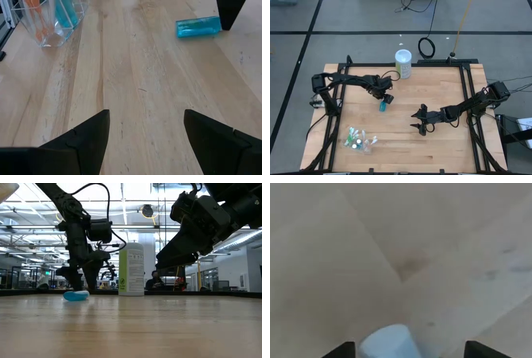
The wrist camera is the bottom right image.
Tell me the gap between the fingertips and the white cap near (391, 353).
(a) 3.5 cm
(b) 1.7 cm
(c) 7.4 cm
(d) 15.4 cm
b
